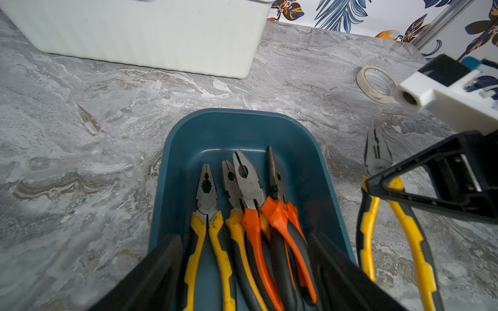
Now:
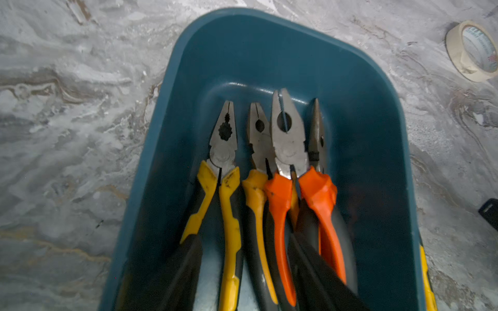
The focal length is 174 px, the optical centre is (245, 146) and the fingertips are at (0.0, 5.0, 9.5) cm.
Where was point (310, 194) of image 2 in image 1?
[269, 216]
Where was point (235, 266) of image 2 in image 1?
[229, 289]
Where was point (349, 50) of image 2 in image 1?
[276, 116]
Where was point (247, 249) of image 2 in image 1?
[237, 273]
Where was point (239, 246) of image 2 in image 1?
[230, 272]
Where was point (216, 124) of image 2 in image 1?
[199, 182]
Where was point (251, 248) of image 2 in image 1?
[240, 271]
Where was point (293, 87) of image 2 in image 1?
[253, 142]
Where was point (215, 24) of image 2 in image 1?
[188, 122]
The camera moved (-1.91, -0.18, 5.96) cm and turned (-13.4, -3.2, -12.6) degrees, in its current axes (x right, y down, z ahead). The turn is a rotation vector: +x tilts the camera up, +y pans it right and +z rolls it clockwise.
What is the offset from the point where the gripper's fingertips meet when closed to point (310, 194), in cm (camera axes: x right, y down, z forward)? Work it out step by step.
Same point in image 1: (269, 216)
Lens distortion: small
Without the rotation = (269, 216) rotated by (13.4, 3.2, 12.6) degrees = (266, 177)
Disparity in x = 266 - 310 = -44 px
Pixels from centre = 266 - 245 = 21 px
Depth = (focal length * move right - pixels from centre * move ahead) / disparity = (174 * (-1.91) - 21 * 5.96) / (-44) = (-332.34 - 125.16) / (-44) = -457.5 / (-44) = 10.4 cm
Right of the camera ~ 3.9 cm
Down from the camera ~ 2.7 cm
From the fingertips = (right, down, depth) - fingertips = (3.9, 2.7, 10.4) - (0.0, 5.0, 9.5) = (3.9, -2.3, 0.9) cm
Between the fingers? no
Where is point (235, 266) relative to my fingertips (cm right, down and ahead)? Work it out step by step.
Same point in image 1: (229, 289)
Lens distortion: small
Without the rotation = (229, 289) rotated by (13.4, 3.2, 12.6) degrees = (218, 226)
Disparity in y = 226 - 266 = -40 px
Pixels from centre = 226 - 146 = 80 px
Depth = (focal length * move down - pixels from centre * move ahead) / disparity = (174 * (-0.18) - 80 * 5.96) / (-40) = (-31.32 - 476.8) / (-40) = -508.12 / (-40) = 12.7 cm
Right of the camera ~ -0.7 cm
Down from the camera ~ 8.2 cm
From the fingertips = (right, down, depth) - fingertips = (-0.7, 8.2, 12.7) - (0.0, 5.0, 9.5) = (-0.7, 3.2, 3.2) cm
Between the fingers? no
